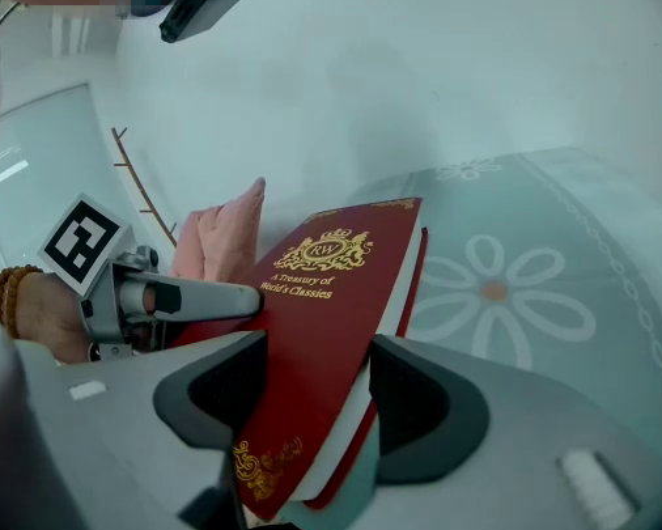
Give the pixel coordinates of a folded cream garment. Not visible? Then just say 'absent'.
absent

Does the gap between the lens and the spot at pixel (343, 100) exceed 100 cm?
no

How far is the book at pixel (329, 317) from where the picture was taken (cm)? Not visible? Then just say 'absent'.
Estimated at 9.4 cm.

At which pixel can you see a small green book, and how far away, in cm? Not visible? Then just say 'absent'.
absent

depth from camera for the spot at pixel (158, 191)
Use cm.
Roughly 124.8 cm from the viewpoint.

